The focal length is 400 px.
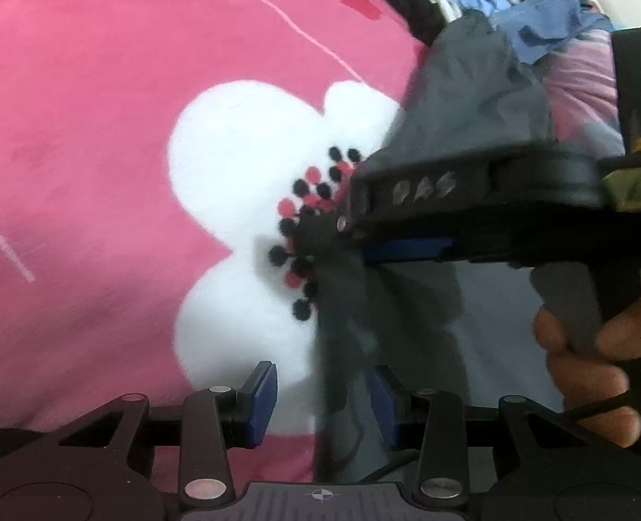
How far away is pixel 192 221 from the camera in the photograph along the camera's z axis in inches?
6.45

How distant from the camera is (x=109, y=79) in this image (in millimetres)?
147

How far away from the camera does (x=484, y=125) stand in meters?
0.310

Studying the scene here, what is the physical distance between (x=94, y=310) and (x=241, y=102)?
0.406 ft

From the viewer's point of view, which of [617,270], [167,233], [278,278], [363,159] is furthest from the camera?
[363,159]

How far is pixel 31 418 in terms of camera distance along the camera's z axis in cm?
10.6

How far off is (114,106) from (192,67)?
4.8 cm

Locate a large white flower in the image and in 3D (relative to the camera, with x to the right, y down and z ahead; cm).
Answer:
(236, 154), at (-4.0, -5.1, 18.4)

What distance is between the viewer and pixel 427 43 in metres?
0.344

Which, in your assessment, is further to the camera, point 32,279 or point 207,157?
point 207,157

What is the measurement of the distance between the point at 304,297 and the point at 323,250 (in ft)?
0.081

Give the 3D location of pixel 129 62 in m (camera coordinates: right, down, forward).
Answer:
(-0.088, -0.093, 0.154)

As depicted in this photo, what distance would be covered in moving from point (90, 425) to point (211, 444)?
0.104ft

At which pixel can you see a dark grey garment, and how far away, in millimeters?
[461,104], 285 millimeters

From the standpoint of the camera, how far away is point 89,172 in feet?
0.450

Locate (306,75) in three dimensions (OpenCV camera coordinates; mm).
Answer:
(-9, -114, 228)

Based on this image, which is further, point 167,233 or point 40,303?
point 167,233

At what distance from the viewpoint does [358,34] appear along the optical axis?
0.910ft

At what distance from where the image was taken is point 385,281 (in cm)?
20.6

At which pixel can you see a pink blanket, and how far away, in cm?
(56, 115), 13.0 cm
